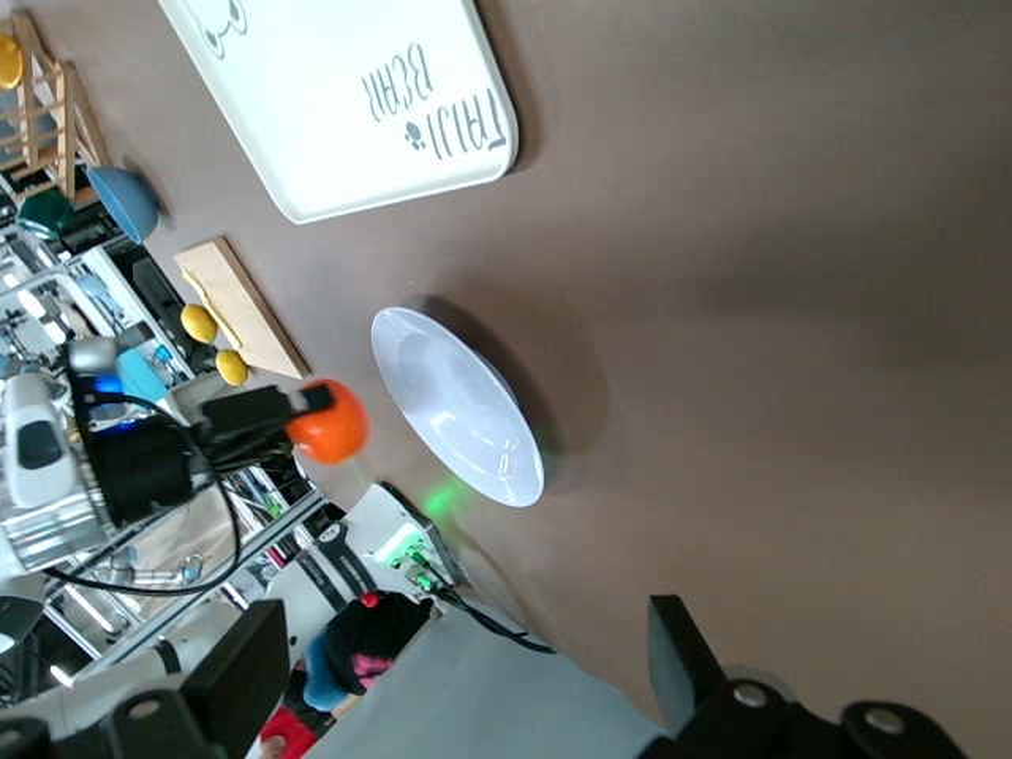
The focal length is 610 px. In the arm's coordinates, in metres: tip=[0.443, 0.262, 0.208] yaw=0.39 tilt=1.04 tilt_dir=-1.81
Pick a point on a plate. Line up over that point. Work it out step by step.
Plate: pixel (451, 396)
Going straight down, the gripper lands at: (821, 252)
Offset right in the picture ≈ -0.252 m
Offset up in the picture ≈ -0.310 m
Picture right, in the arm's axes = (cos(yaw), sin(yaw)) = (cos(0.39), sin(0.39)) = (0.925, 0.380)
Picture up, in the arm's axes = (-sin(yaw), cos(yaw)) = (-0.380, 0.925)
Move = offset right × picture right + offset up × picture up = -0.252 × (0.925, 0.380) + (-0.310) × (-0.380, 0.925) = (-0.115, -0.383) m
Target = tip + move = (0.443, 0.262) + (-0.115, -0.383) = (0.328, -0.121) m
Length of the move = √((-0.115)² + (-0.383)²) = 0.400 m
Already lined up (within 0.02 m)? 0.400 ≥ 0.02, so no
